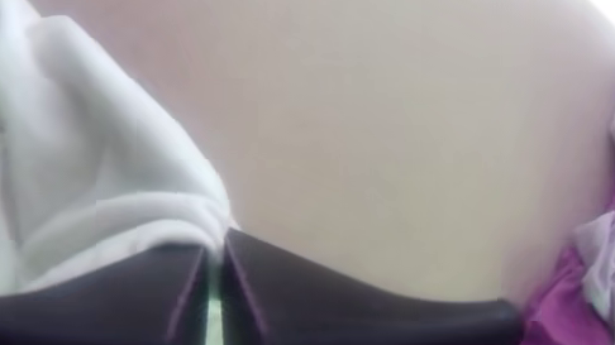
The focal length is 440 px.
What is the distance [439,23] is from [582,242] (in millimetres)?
204

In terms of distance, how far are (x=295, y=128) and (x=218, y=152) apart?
0.176ft

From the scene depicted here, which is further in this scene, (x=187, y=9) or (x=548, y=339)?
(x=187, y=9)

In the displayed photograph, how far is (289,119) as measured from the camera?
29.0 centimetres

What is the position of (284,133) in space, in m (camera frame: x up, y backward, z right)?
(0.026, -0.287, -0.015)

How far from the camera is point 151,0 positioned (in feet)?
0.971

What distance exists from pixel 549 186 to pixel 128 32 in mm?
345

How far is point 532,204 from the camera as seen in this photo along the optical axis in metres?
0.300

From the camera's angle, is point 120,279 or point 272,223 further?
point 272,223

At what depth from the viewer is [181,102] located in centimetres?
28.3

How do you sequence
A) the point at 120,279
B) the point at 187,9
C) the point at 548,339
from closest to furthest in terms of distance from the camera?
the point at 120,279
the point at 548,339
the point at 187,9

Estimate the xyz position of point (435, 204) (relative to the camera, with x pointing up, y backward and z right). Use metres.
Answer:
(-0.023, -0.291, 0.089)

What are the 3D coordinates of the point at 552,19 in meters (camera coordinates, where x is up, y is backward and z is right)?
(0.130, -0.340, 0.235)

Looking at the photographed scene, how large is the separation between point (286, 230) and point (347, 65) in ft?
0.404

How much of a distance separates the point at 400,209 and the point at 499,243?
0.082 metres

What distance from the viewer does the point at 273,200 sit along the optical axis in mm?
278

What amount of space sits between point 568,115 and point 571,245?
4.20 inches

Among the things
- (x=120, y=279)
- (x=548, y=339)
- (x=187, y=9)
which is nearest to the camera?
(x=120, y=279)

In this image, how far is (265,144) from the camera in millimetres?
284

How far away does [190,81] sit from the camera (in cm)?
28.7

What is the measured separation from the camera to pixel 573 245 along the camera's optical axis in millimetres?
292

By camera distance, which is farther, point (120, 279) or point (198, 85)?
point (198, 85)

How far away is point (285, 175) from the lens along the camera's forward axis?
0.282m
